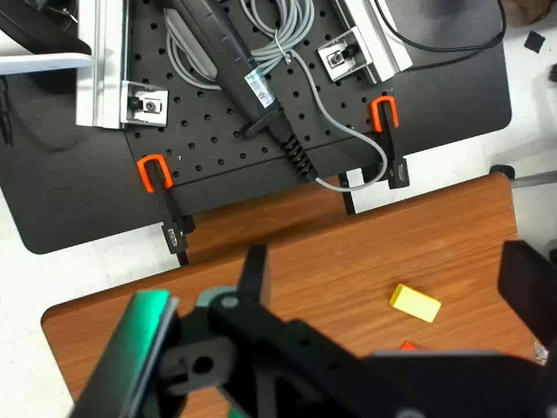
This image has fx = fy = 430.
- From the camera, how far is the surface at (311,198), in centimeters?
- Around 106.2cm.
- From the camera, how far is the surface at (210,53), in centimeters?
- Around 44.7cm.
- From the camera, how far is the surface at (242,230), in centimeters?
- Around 106.6cm.
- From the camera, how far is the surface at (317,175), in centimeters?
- Around 51.2cm.
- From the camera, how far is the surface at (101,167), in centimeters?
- Around 50.5cm.
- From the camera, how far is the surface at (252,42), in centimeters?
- Around 48.6cm.
